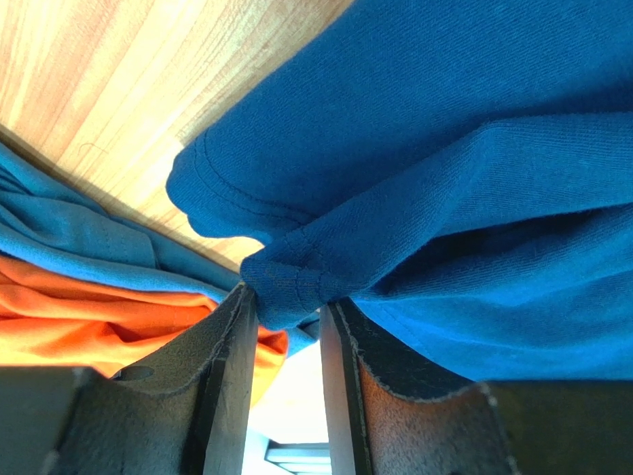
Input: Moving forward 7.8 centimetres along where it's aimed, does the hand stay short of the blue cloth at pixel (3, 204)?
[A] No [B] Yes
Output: [A]
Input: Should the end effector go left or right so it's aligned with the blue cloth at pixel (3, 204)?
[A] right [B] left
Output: [B]
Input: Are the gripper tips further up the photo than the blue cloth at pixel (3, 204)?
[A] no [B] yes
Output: [A]
